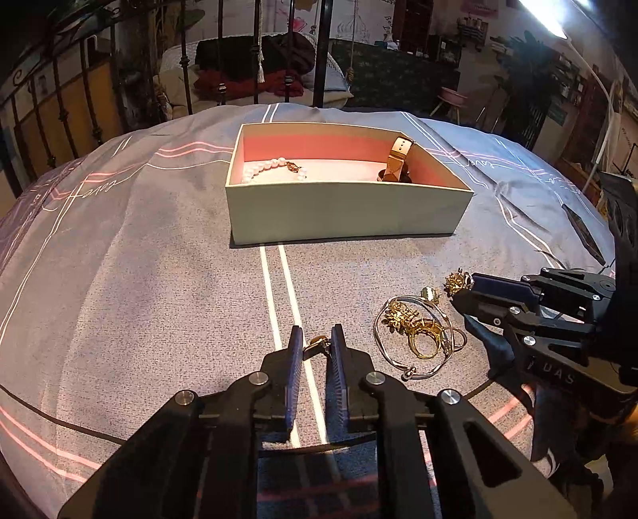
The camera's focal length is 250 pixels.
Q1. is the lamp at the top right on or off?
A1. on

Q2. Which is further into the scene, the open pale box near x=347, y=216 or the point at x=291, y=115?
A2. point at x=291, y=115

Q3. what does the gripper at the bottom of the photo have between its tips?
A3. a small gold-coloured piece of jewelry

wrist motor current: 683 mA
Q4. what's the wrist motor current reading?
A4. 683 mA

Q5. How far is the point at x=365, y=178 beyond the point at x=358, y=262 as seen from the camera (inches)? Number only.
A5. 3.6

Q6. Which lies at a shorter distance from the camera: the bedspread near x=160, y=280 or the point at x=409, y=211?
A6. bedspread near x=160, y=280

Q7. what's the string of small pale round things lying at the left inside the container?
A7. it looks like a beaded bracelet.

